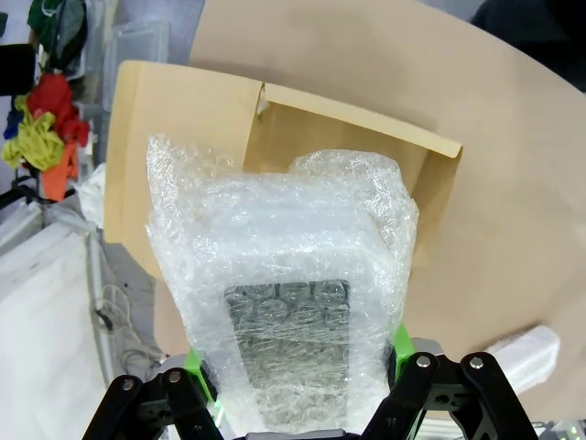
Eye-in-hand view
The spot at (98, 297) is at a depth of 162 centimeters.
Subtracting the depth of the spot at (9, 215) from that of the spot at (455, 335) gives -89 centimeters.
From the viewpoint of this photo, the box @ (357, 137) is 35 centimeters away.
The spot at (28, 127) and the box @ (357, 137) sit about 139 centimeters from each other.
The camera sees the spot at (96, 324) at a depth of 169 centimeters.
